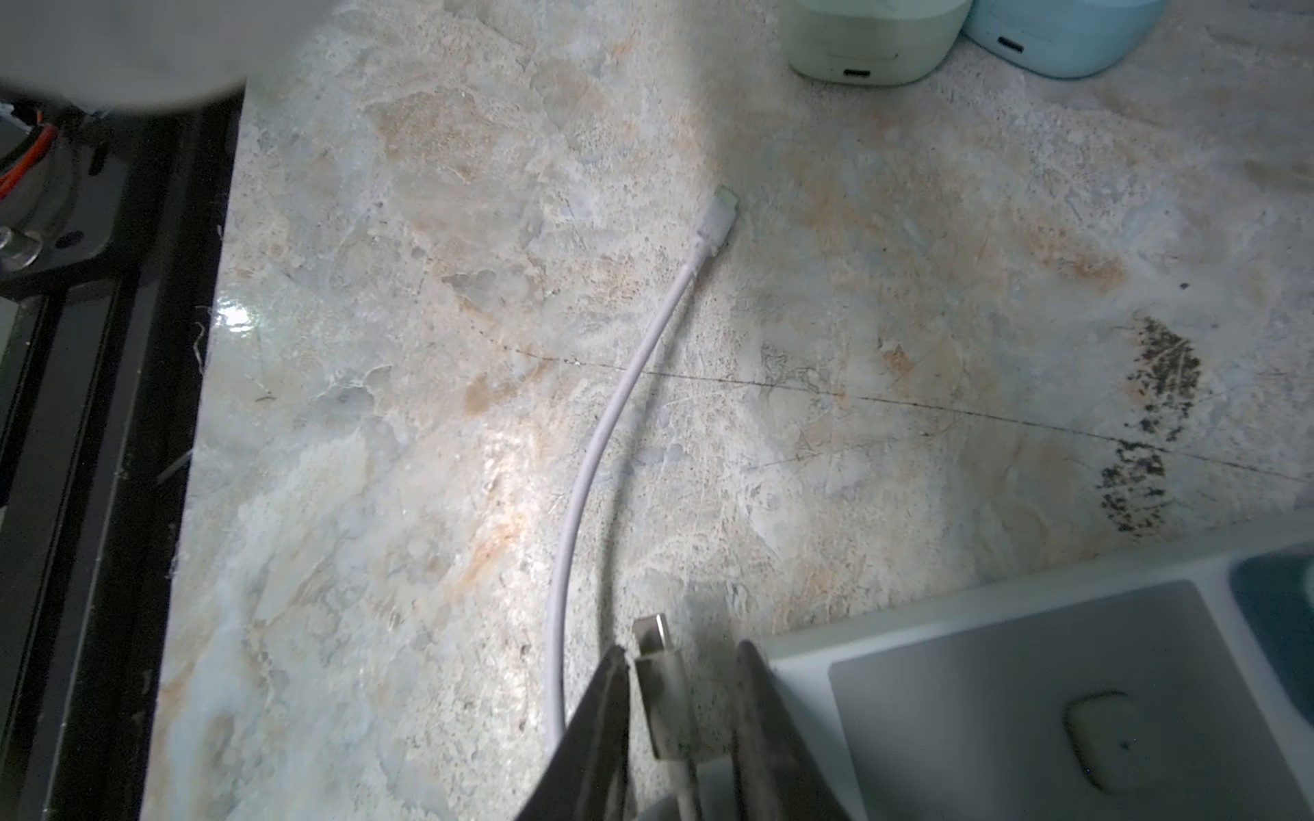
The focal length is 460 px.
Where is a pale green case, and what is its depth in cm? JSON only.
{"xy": [874, 42], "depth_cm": 14.5}
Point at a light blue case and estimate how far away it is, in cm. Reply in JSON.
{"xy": [1065, 35], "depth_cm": 14.0}
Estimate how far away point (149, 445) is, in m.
0.153
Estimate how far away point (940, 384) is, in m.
0.128
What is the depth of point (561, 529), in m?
0.122
